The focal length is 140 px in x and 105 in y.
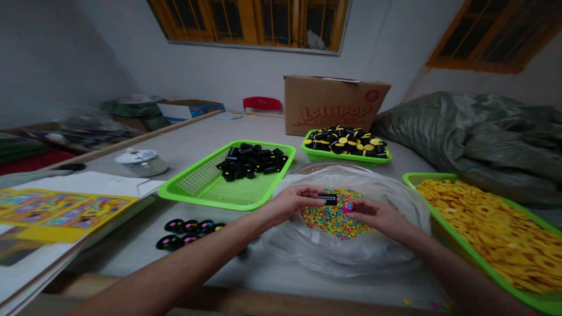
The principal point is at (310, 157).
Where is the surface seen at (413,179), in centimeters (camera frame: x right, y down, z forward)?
(34.2, 9.5, 46.7)

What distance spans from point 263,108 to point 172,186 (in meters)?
1.717

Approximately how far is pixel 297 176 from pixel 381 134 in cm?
82.9

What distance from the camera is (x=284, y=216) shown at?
0.801 ft

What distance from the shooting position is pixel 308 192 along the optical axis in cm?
30.5

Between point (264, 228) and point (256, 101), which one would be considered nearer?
point (264, 228)

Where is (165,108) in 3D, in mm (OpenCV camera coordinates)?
(-1338, -610, 1299)

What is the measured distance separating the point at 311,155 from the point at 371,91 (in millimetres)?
465

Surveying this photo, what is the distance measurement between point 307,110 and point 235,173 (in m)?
0.517

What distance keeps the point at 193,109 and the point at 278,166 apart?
1402mm

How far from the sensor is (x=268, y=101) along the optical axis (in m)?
1.724

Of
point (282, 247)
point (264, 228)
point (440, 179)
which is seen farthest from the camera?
point (440, 179)

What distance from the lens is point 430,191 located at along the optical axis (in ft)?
1.459

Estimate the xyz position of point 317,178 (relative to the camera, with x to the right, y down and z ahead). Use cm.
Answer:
(2.0, 7.3, 38.0)

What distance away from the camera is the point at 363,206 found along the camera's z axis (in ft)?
0.993

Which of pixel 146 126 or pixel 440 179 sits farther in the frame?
pixel 146 126

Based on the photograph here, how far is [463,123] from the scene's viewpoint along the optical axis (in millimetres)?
528

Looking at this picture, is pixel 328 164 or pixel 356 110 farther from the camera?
pixel 356 110

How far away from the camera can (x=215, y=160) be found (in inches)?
18.86

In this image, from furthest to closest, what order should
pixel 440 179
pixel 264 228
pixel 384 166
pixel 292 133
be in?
pixel 292 133
pixel 384 166
pixel 440 179
pixel 264 228

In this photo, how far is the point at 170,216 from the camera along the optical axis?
349 mm

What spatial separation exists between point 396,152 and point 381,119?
0.336m

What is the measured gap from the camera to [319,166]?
1.549 feet
